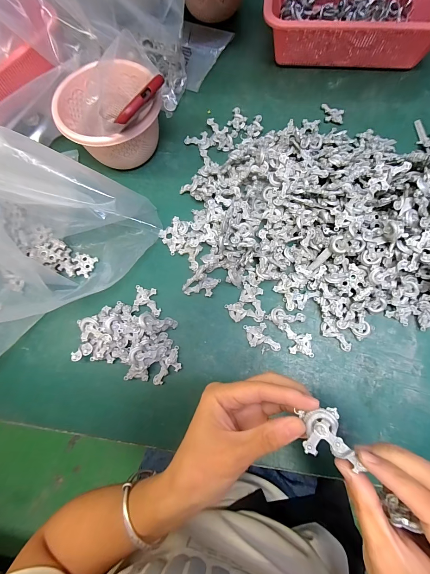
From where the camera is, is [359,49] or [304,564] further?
[359,49]

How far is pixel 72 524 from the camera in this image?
254 mm

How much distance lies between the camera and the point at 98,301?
360 mm

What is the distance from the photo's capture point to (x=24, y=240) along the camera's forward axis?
0.376 m

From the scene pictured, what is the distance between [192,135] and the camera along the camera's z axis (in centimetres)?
43.4

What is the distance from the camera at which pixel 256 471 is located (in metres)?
0.384

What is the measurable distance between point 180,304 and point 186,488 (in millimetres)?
214

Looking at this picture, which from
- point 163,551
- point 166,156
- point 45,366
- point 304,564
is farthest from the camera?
point 166,156

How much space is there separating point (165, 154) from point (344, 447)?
1.491 feet

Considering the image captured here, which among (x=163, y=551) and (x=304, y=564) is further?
(x=304, y=564)

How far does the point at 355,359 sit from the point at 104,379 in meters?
0.321

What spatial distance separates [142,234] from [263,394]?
0.284 meters

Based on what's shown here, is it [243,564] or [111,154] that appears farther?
[111,154]

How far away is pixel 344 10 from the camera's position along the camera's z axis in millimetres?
486

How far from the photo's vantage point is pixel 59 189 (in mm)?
293

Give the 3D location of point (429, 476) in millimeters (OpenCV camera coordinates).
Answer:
(123, 109, 149)

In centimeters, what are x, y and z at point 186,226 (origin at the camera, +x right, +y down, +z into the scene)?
(-4.2, -8.9, 38.4)

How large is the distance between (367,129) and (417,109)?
0.102 m

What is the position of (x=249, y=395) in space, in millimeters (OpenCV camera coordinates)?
(26, 82, 195)

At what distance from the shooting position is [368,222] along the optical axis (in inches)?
13.20

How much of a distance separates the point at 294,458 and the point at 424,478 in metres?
0.175

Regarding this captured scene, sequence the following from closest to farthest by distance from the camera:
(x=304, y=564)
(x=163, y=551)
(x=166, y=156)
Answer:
1. (x=163, y=551)
2. (x=304, y=564)
3. (x=166, y=156)

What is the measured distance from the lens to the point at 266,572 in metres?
0.237
